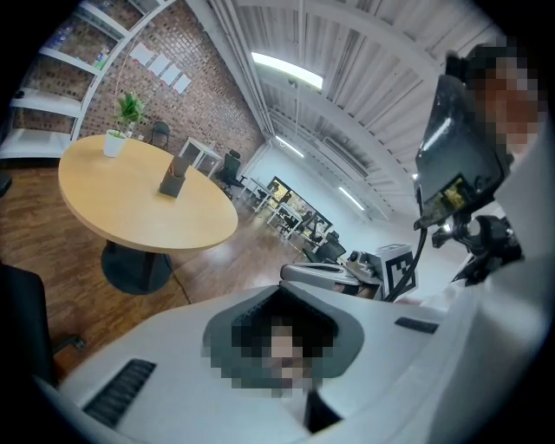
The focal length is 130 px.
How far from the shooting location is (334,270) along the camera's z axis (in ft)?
0.58

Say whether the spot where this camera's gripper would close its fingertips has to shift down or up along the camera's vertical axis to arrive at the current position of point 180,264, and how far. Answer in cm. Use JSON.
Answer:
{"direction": "down", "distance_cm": 33.0}

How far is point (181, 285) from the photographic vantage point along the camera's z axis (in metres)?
0.83

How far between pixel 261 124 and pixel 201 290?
16.022 feet

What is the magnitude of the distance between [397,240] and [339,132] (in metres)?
3.23

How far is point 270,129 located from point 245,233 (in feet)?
12.39

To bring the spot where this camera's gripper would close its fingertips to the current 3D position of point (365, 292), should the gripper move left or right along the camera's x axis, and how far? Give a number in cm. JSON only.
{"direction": "right", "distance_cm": 10.2}

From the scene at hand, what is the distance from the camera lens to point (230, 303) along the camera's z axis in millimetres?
72

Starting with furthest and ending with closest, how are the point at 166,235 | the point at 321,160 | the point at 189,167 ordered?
the point at 321,160
the point at 189,167
the point at 166,235

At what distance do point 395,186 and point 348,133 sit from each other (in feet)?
5.92

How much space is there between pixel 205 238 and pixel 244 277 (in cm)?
113.5

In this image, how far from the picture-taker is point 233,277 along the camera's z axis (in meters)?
1.30

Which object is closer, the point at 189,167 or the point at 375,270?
the point at 375,270

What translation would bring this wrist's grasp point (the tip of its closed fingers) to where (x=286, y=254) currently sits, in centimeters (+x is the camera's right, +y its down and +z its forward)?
(18.8, 68.3, 272.9)

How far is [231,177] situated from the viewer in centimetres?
290.6

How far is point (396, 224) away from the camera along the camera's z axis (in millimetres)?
3117

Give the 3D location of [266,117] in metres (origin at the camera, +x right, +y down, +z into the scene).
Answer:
(-0.327, -3.074, 3.258)

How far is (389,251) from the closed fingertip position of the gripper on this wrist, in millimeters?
131

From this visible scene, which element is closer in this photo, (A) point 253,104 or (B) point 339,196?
(A) point 253,104

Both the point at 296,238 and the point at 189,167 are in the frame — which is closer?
the point at 189,167

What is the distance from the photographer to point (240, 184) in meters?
3.05

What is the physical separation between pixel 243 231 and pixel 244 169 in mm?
3438

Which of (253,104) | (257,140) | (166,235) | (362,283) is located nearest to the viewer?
(362,283)

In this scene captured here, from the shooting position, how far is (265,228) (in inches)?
131.58

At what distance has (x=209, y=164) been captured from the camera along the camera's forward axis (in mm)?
3369

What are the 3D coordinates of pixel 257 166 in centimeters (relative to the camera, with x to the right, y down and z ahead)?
(-75.0, -210.6, 471.4)

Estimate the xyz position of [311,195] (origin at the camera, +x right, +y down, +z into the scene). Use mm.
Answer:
(1211, -923, 4526)
